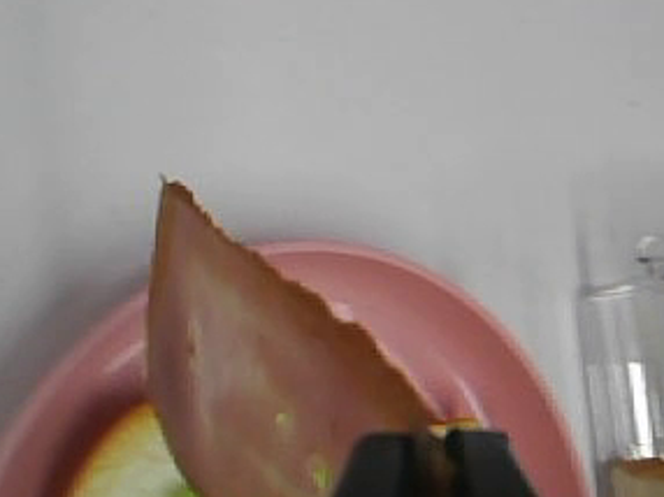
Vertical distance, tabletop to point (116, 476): 26 millimetres
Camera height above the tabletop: 320 millimetres
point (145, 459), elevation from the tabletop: 26 millimetres
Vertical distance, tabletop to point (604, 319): 0 millimetres
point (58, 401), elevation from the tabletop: 17 millimetres
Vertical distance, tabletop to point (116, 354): 15 millimetres
